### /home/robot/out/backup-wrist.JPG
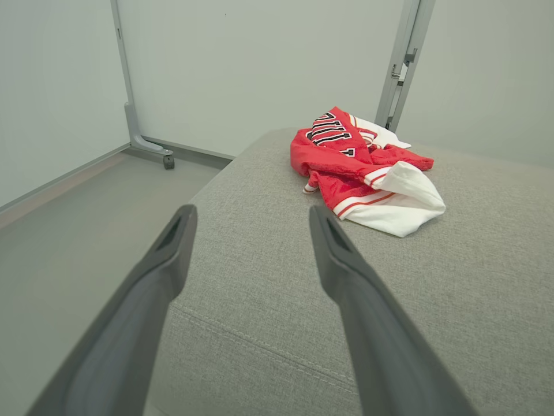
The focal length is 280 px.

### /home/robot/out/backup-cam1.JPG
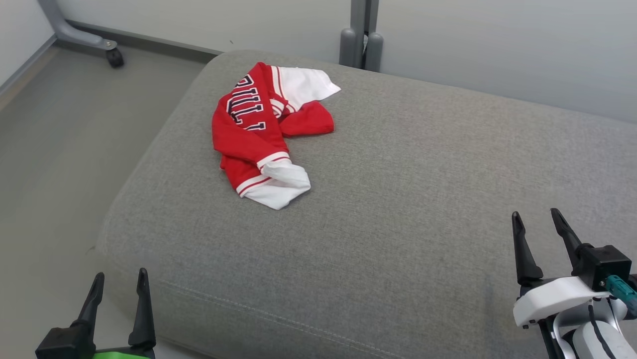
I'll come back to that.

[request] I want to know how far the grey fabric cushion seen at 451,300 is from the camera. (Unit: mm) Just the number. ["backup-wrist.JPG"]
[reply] 259
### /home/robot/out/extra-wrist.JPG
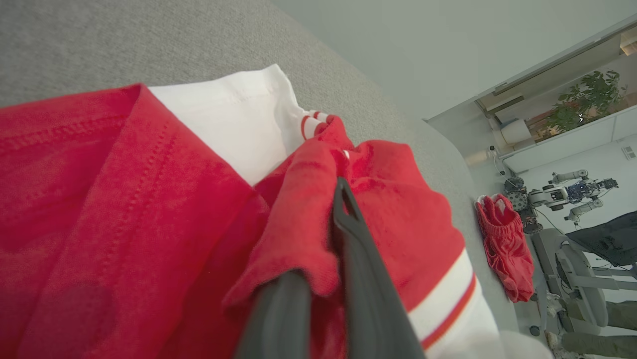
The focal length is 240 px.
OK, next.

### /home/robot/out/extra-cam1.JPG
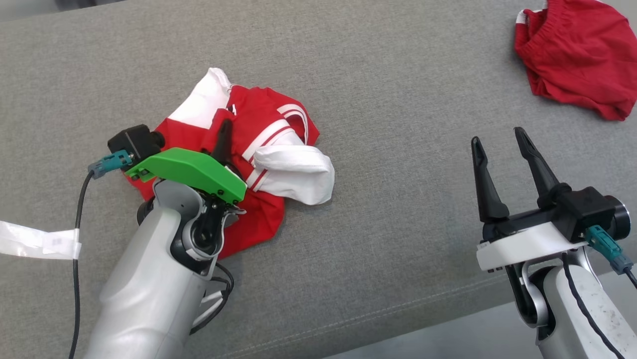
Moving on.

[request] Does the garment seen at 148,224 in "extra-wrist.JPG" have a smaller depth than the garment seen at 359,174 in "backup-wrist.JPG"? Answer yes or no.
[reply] yes
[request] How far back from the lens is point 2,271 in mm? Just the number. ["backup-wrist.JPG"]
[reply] 602
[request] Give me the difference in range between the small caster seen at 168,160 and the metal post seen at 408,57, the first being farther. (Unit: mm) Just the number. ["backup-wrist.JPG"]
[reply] 306
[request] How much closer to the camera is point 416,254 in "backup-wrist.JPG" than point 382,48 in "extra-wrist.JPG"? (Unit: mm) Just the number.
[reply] 311
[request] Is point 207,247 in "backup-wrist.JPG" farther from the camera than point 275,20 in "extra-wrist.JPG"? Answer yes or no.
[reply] yes
